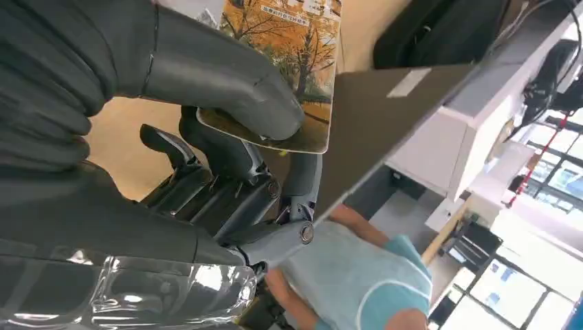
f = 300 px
Could you check which is nearer to the camera, the surface at (372,65) or the surface at (359,84)?
Answer:
The surface at (359,84)
How distant is the surface at (403,23) from the surface at (362,89)?
Answer:
20.3 centimetres
need distance the surface at (382,33) to the surface at (359,84)
Answer:
16.9 centimetres
In this picture, how far from the camera is the surface at (406,305)?
Answer:
88.0 centimetres
